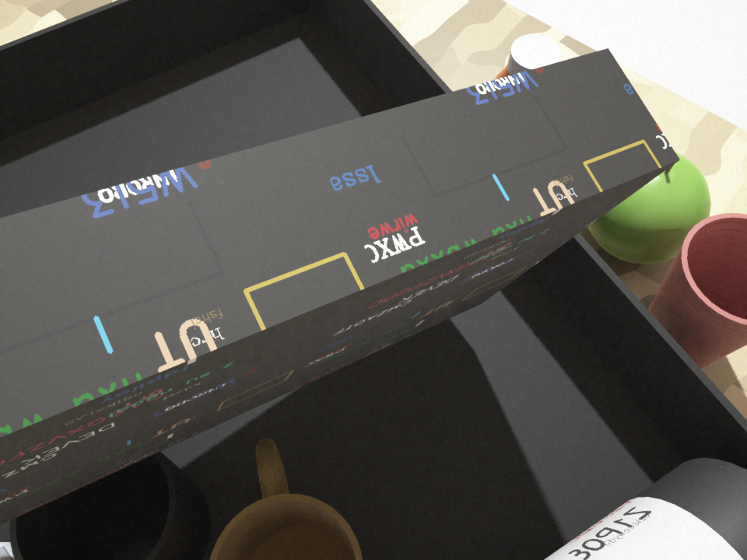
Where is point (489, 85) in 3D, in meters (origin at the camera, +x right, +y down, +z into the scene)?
(0.042, -0.071, 0.247)

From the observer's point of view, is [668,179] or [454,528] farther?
[668,179]

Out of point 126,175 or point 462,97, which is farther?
point 126,175

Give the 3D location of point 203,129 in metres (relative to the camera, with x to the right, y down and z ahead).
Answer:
(-0.130, -0.115, 0.521)

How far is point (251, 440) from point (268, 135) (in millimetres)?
234

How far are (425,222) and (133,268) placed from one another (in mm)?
89

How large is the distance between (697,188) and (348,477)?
0.274 meters

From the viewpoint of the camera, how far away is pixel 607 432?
1.351 feet

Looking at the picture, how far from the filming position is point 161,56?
536 mm

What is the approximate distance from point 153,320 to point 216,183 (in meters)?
0.046

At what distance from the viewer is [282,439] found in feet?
1.345

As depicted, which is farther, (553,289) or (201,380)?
(553,289)

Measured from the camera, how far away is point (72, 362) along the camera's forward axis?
0.558 ft

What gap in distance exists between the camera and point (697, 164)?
50.9 centimetres

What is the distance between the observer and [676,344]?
361 millimetres

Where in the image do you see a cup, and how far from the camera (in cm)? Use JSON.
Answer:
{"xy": [716, 281], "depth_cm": 42.1}

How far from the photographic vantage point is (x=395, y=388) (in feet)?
1.394

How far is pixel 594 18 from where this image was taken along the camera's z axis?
177.0cm
